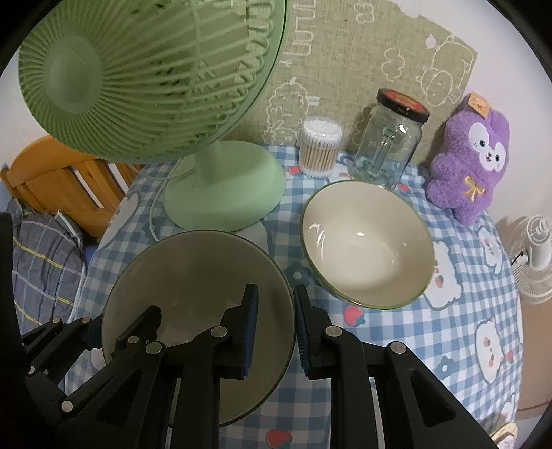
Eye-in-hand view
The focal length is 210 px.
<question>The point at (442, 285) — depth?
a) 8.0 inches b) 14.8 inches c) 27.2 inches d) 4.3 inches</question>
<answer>a</answer>
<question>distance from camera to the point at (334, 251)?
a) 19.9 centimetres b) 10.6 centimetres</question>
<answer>a</answer>
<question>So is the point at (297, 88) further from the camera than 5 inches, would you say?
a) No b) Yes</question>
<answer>b</answer>
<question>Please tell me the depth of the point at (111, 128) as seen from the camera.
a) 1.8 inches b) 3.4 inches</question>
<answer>b</answer>
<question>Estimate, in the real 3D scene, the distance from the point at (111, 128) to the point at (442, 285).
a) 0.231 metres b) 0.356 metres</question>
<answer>b</answer>
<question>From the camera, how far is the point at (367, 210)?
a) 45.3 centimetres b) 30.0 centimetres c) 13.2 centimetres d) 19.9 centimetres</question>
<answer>d</answer>
